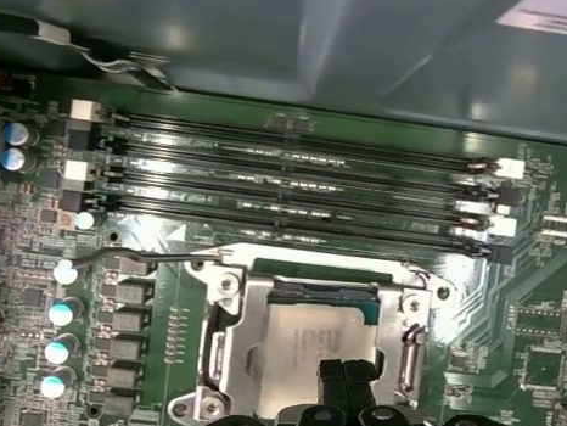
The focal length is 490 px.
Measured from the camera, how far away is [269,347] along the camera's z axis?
17.8 cm

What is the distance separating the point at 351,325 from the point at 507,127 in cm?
9.3

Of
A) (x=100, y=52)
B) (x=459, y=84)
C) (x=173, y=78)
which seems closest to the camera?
(x=459, y=84)

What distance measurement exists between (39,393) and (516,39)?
0.639 feet

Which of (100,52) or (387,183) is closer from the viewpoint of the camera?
(100,52)

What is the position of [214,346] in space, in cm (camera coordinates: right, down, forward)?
(-2.5, 4.8, 17.8)

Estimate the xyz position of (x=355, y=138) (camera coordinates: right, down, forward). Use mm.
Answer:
(27, -28, 179)

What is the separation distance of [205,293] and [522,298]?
123mm

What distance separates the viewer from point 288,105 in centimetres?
17.9

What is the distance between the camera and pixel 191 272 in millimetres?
183

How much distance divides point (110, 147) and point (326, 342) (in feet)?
0.338

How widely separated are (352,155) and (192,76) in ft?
0.211

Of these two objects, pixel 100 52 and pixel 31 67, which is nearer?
pixel 100 52

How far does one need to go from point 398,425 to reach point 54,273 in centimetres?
13.6

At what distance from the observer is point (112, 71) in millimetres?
163

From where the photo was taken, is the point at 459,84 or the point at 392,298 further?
the point at 392,298

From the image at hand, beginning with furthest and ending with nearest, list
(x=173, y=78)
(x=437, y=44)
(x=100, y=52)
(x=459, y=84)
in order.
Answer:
(x=173, y=78) → (x=100, y=52) → (x=459, y=84) → (x=437, y=44)

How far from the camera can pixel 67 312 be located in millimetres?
176

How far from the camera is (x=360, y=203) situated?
18.1 cm

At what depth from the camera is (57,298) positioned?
0.184 m

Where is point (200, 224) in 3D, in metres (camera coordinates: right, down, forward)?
(-0.031, 0.004, 0.182)

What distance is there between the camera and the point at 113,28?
130 millimetres

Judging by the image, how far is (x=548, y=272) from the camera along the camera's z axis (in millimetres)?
184
